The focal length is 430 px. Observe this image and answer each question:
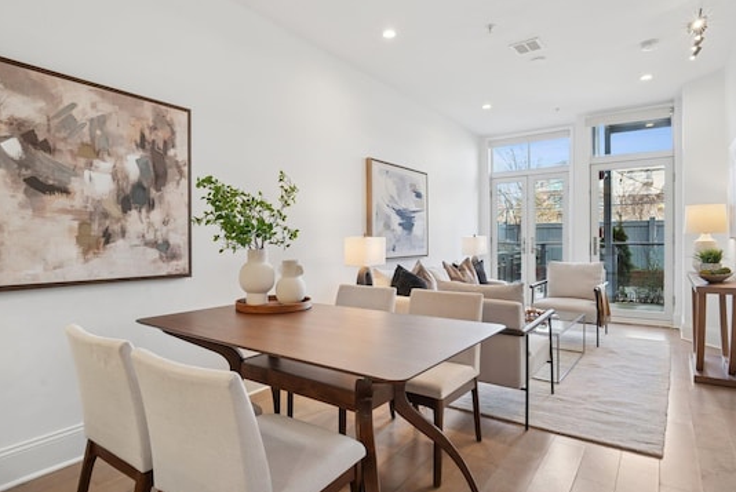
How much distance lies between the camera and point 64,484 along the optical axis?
2.15m

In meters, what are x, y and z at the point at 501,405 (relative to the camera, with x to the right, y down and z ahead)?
(0.94, 1.13, 3.12)

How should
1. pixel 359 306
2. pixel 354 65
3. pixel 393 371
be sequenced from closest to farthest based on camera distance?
pixel 393 371 → pixel 359 306 → pixel 354 65

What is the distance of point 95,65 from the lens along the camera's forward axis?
2.38 meters

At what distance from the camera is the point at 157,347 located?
2.73m

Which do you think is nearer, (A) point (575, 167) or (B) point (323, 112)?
(B) point (323, 112)

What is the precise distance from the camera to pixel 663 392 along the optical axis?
11.1 feet

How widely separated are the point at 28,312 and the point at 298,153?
7.29ft

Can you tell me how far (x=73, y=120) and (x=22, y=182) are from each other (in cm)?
42

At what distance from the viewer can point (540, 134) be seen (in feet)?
23.1

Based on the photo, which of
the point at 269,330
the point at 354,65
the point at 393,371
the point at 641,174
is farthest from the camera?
the point at 641,174

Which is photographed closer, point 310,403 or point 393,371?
point 393,371

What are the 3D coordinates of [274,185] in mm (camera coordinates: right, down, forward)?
(-762, -498, 3506)

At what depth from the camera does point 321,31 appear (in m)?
3.65

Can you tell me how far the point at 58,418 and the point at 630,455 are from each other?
3094 millimetres

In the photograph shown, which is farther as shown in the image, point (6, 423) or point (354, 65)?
point (354, 65)

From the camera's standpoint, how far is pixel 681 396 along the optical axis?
3.31m

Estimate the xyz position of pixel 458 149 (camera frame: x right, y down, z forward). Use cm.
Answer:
(140, -150, 669)

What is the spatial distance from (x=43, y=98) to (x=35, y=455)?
1.81 meters

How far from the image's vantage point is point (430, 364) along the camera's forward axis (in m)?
1.42

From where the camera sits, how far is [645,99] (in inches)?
223

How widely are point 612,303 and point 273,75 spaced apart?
18.2 feet

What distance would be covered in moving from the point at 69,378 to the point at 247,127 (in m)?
1.99
